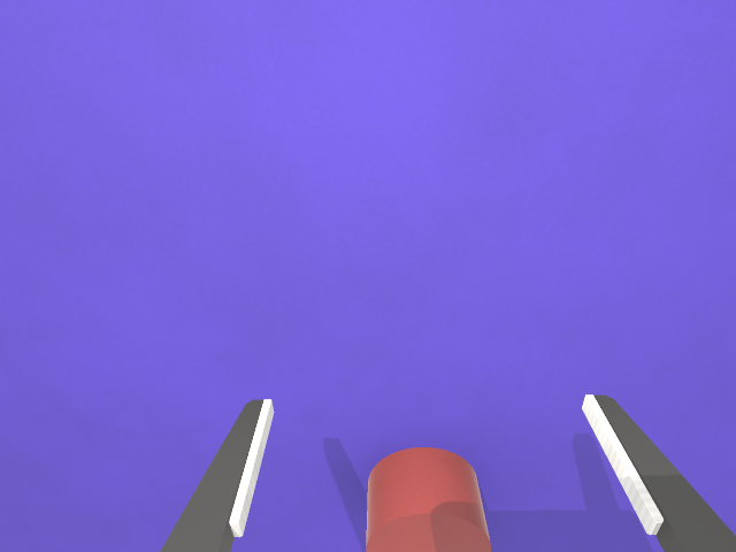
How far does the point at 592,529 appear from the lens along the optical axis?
0.542 feet

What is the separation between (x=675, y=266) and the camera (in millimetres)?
112

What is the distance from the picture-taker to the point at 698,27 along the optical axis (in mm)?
87

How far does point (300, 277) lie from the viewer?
4.60 inches

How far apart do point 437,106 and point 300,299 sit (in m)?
0.06

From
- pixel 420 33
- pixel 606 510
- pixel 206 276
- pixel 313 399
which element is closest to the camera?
pixel 420 33

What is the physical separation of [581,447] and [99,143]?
6.33 inches

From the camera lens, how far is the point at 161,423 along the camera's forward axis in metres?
0.14

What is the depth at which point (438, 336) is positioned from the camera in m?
0.12

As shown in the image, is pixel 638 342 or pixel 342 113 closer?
pixel 342 113

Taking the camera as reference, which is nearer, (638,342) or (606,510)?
(638,342)

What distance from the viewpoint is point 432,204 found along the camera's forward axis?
0.348 ft

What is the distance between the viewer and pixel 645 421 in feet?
0.45

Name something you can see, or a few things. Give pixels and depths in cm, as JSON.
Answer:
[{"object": "cylinder", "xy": [424, 504], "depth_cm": 12.9}]

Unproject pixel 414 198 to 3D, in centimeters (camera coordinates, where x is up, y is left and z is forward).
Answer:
(1.8, -1.1, 10.6)

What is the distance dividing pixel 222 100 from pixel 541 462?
5.63 inches

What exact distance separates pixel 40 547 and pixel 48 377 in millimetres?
97

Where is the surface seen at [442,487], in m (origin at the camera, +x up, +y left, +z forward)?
(-0.063, -0.022, 0.134)
